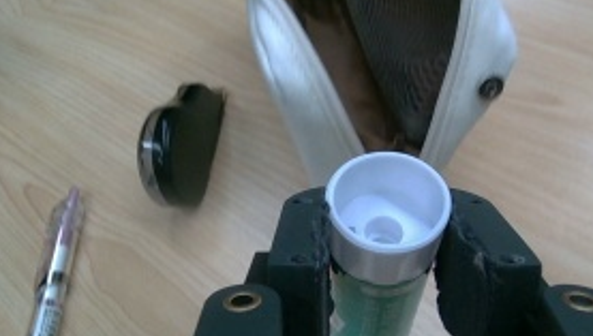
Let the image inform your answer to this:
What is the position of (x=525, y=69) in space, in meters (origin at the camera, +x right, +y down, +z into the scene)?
(0.143, -0.062, 0.280)

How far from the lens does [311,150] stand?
0.171 meters

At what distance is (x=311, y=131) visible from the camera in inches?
6.46

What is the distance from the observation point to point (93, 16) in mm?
387

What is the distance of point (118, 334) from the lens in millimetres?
203

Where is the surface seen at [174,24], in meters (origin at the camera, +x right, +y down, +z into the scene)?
(-0.089, -0.106, 0.365)

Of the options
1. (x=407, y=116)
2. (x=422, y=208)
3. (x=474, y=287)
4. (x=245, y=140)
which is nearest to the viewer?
(x=474, y=287)

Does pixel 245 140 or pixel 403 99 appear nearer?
pixel 403 99

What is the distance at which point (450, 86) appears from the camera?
159 millimetres

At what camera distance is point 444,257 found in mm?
89

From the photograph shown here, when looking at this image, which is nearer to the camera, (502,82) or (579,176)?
(502,82)

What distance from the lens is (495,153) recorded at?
239mm

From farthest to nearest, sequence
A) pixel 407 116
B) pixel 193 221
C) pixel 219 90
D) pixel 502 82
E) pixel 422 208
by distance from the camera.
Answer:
1. pixel 219 90
2. pixel 193 221
3. pixel 407 116
4. pixel 502 82
5. pixel 422 208

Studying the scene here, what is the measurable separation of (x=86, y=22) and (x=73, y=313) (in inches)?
9.87

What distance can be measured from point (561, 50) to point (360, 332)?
0.256 meters

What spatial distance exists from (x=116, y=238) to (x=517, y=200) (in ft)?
0.650

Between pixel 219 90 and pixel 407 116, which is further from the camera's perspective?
pixel 219 90

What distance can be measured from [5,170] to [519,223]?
28.0 centimetres

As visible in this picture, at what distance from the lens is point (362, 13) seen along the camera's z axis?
9.73 inches

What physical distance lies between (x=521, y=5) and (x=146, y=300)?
0.311m

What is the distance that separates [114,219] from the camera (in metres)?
0.246

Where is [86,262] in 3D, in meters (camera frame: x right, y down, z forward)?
(-0.099, 0.045, 0.231)

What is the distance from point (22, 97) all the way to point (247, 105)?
15.4 centimetres
